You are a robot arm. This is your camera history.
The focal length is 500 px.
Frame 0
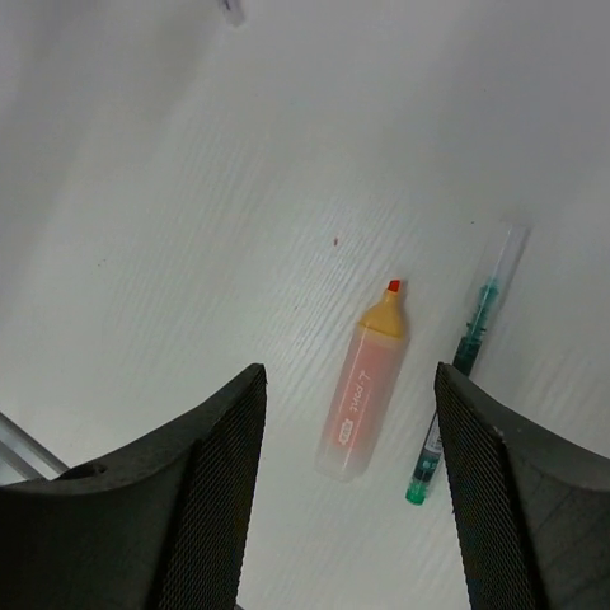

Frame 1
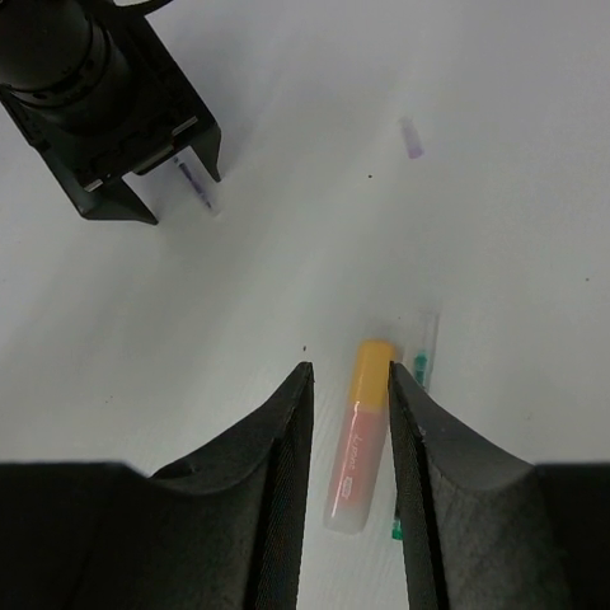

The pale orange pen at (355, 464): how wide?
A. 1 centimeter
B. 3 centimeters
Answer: B. 3 centimeters
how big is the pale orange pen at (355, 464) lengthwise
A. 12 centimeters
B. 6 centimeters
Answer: A. 12 centimeters
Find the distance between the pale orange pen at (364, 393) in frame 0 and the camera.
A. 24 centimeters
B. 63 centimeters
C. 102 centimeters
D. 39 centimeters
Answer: A. 24 centimeters
